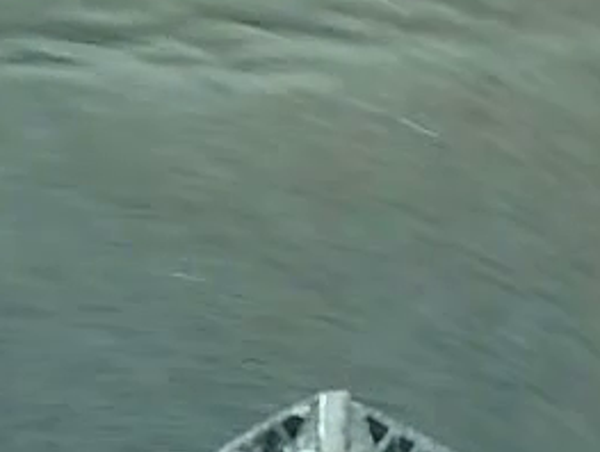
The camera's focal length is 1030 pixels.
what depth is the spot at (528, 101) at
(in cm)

roughly 24.2 cm

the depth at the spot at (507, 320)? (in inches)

roughly 9.2 in

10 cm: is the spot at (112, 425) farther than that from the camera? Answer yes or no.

yes

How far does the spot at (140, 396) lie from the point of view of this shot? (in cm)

roughly 24.6 cm

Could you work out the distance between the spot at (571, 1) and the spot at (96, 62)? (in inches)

roughly 4.4 in

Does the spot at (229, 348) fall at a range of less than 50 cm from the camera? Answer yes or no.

yes

